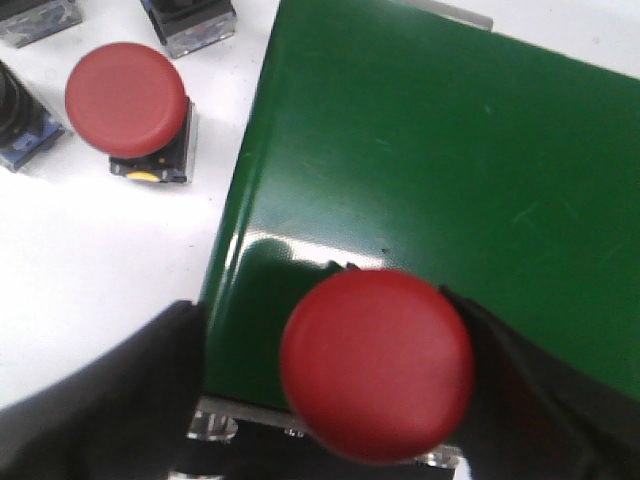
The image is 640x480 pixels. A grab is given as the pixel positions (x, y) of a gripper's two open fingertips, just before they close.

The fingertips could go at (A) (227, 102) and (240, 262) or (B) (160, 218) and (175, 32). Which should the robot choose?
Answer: B

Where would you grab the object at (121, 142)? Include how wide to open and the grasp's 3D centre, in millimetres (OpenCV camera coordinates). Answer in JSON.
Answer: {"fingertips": [[75, 168], [208, 78]], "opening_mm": 62, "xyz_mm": [-69, -37, 192]}

